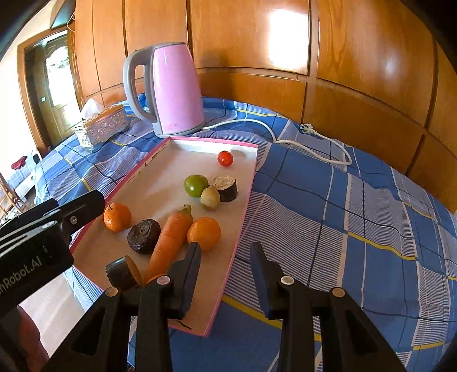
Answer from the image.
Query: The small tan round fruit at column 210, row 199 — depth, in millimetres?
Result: 220 mm.
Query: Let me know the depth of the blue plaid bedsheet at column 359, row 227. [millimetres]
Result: Roughly 210 mm from the viewpoint.
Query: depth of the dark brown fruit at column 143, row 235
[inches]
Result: Maybe 6.9 in.
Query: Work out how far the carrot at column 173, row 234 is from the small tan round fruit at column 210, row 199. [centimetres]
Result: That's roughly 6.8 cm.
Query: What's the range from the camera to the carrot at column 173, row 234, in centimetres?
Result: 17.5 cm.
